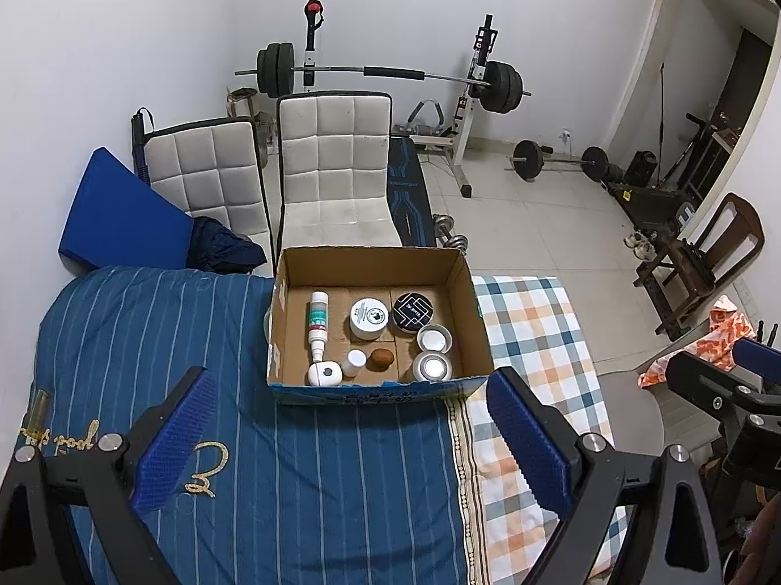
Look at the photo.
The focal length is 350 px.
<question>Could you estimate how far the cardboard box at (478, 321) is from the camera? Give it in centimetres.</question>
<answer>54.5 centimetres.</answer>
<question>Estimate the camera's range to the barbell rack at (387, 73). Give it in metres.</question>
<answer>1.673 metres.</answer>
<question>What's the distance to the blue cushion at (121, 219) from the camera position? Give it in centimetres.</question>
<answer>75.6 centimetres.</answer>
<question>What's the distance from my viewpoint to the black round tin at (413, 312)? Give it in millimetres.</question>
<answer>630 millimetres.</answer>
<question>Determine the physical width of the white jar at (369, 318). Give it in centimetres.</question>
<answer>7.0 centimetres.</answer>
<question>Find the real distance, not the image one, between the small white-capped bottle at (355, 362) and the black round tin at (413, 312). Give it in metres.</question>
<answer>0.150 metres.</answer>
